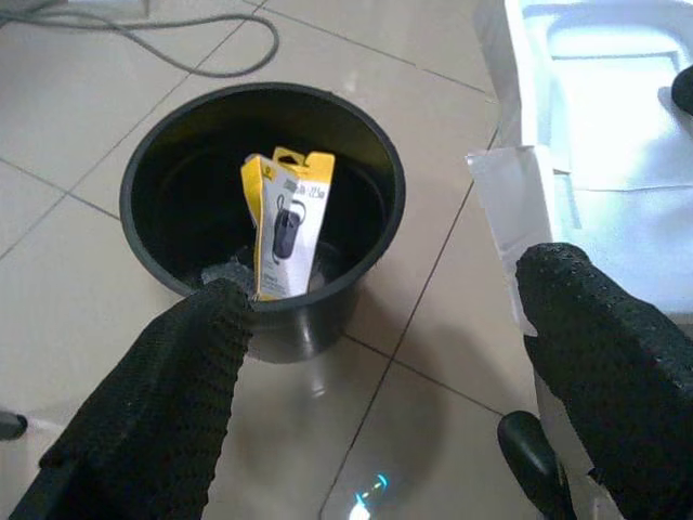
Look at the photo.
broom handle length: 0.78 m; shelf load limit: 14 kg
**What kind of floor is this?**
Glossy beige tiles

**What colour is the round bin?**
Black

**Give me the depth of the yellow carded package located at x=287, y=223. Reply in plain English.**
The range from the camera to the yellow carded package located at x=287, y=223 is 50.3 cm.

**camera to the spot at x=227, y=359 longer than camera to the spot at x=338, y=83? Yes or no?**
No

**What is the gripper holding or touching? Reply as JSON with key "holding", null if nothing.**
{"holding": null}

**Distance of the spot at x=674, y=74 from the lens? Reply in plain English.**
The spot at x=674, y=74 lies at roughly 20.0 cm from the camera.

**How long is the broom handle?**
0.78 m

